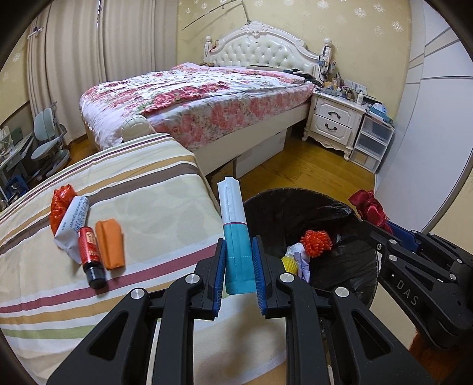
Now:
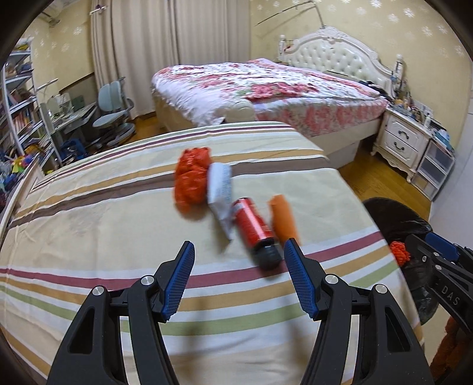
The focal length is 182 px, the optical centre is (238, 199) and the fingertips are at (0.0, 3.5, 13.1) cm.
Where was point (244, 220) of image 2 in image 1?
[80, 247]
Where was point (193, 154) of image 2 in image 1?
[58, 194]
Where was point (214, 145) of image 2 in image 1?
[92, 174]
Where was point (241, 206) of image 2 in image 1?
[79, 235]
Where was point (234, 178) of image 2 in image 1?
[92, 207]
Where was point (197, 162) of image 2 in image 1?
[60, 200]
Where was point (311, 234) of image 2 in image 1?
[139, 253]
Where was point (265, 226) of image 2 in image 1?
[91, 250]
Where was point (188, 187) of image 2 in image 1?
[53, 223]
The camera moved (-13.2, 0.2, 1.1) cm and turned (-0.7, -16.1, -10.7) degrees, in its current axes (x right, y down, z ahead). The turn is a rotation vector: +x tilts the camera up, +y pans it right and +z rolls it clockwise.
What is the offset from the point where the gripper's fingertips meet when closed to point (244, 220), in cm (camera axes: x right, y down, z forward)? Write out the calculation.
In image 1: (80, 247)
Lens distortion: too large to triangulate
Estimated depth ≈ 15.9 cm
Right of the camera = (x - centre x) · depth / focal length = (244 - 238) · 15.9 / 182 = 0.5 cm
Down from the camera = (y - centre y) · depth / focal length = (220 - 199) · 15.9 / 182 = 1.8 cm
From the fingertips = (right, down, depth) - fingertips = (0.5, 1.8, 15.9) - (0.0, 3.5, 13.1) = (0.5, -1.7, 2.8) cm
Is that point where the fingertips would close? no
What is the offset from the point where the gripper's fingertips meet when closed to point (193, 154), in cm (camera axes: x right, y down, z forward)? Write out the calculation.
In image 1: (58, 194)
Lens distortion: too large to triangulate
Estimated depth ≈ 20.0 cm
Right of the camera ≈ -5.2 cm
Down from the camera ≈ -5.1 cm
From the fingertips = (right, down, depth) - fingertips = (-5.2, -5.1, 20.0) - (0.0, 3.5, 13.1) = (-5.2, -8.6, 6.9) cm
Is that point where the fingertips would close? no
